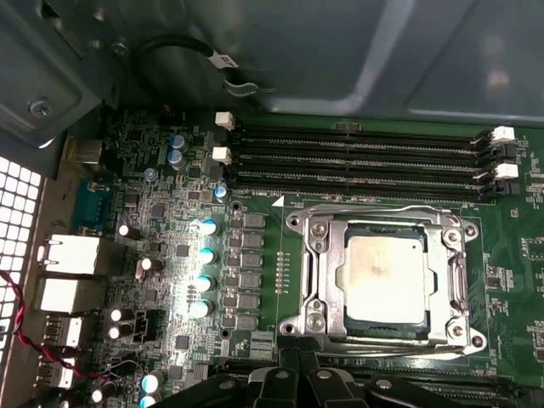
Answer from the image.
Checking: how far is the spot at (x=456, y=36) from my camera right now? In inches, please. It's roughly 5.2 in from the lens.
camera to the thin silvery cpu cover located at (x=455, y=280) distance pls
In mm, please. Roughly 169 mm from the viewpoint.
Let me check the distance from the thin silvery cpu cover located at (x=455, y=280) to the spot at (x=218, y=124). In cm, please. Roughly 14.6 cm in a straight line.
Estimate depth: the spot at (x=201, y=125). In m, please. About 0.196 m from the camera.
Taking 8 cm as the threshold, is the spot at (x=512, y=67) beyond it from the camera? yep
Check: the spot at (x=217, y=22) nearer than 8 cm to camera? nope
